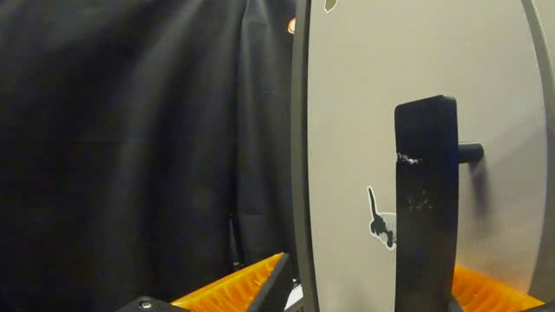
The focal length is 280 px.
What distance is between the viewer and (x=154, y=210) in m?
0.618

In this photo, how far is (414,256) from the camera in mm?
95

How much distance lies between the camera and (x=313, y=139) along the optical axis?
28.5 cm

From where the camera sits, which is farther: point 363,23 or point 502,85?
point 363,23

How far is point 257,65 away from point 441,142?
77.7 centimetres

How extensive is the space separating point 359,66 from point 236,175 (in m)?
0.633

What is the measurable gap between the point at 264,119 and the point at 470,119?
694mm

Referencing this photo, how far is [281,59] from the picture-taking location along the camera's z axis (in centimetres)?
75.8

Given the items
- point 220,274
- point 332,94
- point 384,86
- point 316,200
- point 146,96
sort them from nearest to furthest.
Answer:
point 384,86 < point 332,94 < point 316,200 < point 146,96 < point 220,274

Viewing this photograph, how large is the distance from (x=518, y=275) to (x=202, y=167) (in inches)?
28.06

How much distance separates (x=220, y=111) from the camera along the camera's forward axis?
0.760 meters

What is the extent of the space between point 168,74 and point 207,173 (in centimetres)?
30.4

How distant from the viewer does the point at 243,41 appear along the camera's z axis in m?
0.794

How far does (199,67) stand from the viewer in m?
0.711

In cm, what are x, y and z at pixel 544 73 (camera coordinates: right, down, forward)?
(10.2, -3.7, 6.6)

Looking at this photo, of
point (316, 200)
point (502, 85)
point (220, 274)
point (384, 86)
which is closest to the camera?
point (502, 85)

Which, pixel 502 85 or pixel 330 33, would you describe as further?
pixel 330 33

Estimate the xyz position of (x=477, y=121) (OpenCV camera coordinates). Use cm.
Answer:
(9.0, -1.7, 10.1)

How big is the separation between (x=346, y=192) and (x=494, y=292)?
15.8cm

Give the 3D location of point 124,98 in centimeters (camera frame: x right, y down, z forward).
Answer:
(-36.6, -13.6, 56.2)

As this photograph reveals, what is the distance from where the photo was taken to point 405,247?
0.100 meters

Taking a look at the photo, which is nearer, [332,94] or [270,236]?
[332,94]

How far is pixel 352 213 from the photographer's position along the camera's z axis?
0.719ft
